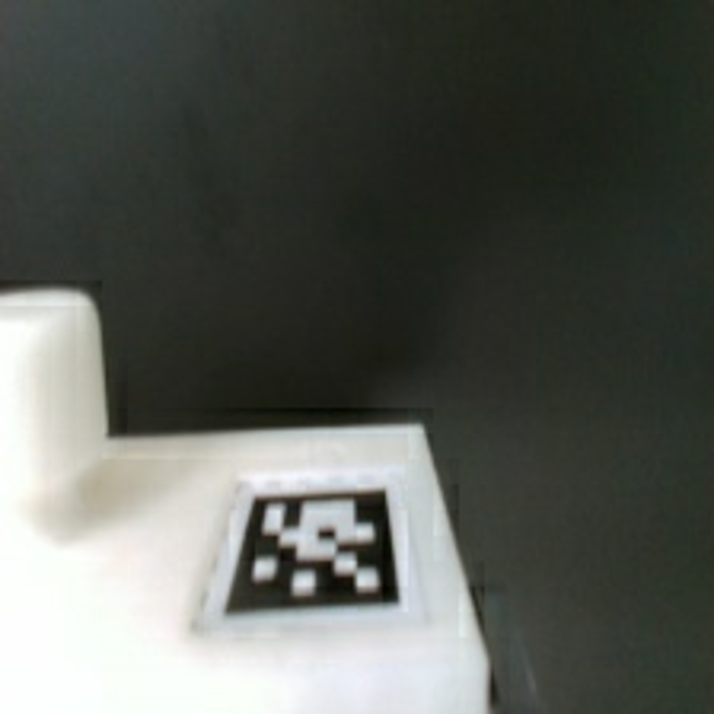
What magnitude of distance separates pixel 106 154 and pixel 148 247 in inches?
0.48

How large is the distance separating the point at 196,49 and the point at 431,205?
0.165 feet

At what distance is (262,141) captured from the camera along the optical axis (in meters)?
0.10

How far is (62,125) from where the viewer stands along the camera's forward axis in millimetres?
97

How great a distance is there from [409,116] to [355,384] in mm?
34

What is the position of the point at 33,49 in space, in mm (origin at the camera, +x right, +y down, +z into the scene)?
(-62, -32, 95)

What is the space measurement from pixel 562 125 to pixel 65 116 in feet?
0.33

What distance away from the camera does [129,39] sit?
9.6 cm

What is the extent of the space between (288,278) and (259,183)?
1.2 centimetres

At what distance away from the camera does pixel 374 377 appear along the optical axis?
11.0cm

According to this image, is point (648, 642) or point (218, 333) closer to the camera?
point (218, 333)

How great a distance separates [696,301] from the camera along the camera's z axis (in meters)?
0.12

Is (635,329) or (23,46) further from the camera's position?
(635,329)

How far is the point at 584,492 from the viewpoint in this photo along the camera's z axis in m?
0.12

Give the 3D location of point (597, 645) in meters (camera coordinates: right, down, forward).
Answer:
(0.058, 0.041, 0.125)

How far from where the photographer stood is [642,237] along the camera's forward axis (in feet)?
0.37

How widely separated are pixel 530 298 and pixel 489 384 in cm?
1.4

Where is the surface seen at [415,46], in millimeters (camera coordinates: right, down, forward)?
(11, -35, 102)

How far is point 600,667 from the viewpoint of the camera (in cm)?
12.6

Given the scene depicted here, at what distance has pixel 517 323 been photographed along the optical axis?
112 mm
